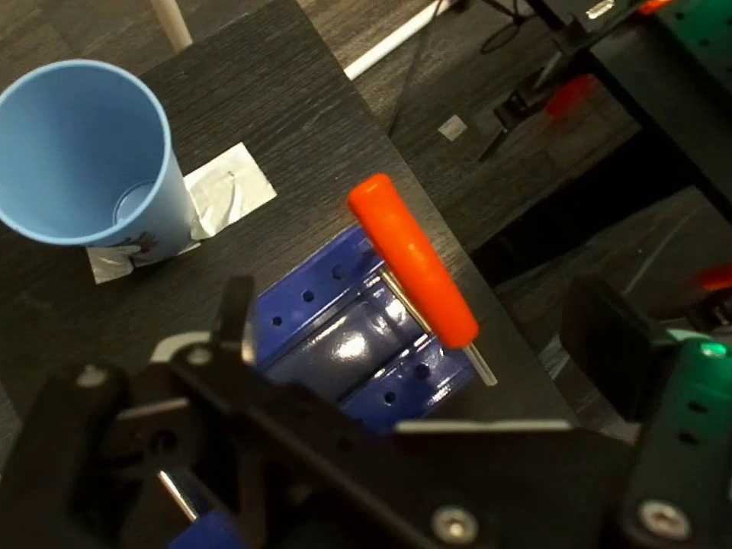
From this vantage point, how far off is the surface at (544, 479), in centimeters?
8.3 cm
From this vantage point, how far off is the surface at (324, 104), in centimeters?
40.5 cm
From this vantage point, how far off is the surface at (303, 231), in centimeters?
38.1 cm
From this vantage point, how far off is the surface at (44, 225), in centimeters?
26.7 cm
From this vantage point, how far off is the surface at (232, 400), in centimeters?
9.0 cm
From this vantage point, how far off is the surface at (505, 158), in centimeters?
137.4 cm
